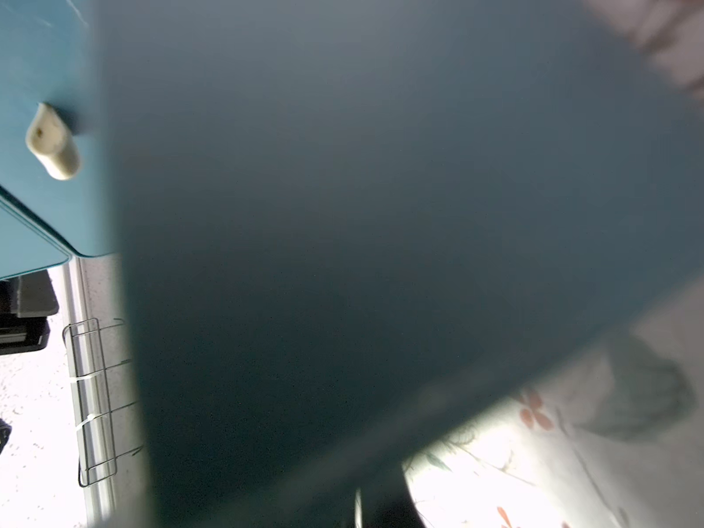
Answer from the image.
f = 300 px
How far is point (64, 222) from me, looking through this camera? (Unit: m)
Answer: Looks like 0.152 metres.
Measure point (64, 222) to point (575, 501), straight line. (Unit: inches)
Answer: About 9.1 inches.
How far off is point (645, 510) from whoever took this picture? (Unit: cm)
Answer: 6.1 centimetres.
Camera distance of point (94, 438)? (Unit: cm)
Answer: About 50.5 centimetres.
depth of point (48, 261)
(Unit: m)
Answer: About 0.170 metres.
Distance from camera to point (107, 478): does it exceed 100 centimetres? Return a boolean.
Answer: false
